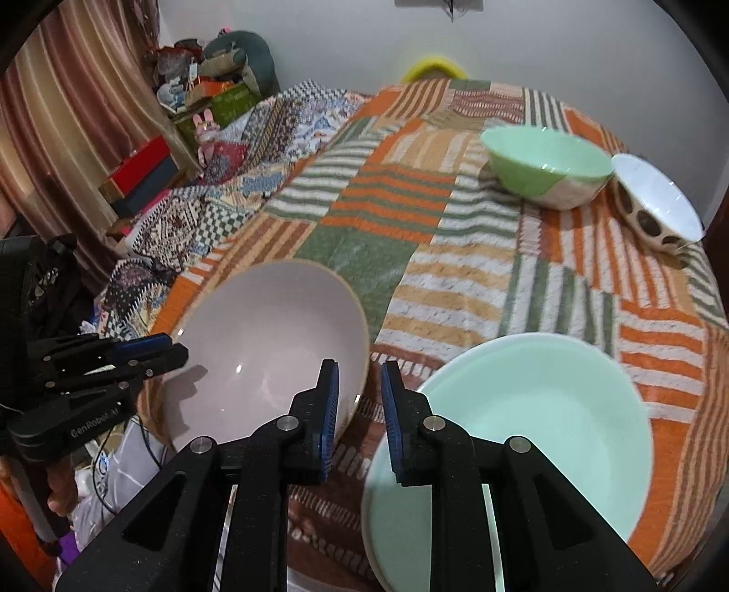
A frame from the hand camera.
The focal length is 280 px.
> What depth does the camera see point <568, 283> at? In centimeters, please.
16.7 cm
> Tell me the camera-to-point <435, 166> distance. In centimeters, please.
29.4 cm
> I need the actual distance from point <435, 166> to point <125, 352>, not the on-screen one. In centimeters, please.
35.1 cm
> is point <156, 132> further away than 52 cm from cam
yes
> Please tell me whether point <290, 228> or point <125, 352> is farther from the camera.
point <290, 228>
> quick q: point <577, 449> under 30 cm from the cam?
yes
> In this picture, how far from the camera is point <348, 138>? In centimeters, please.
51.4 cm
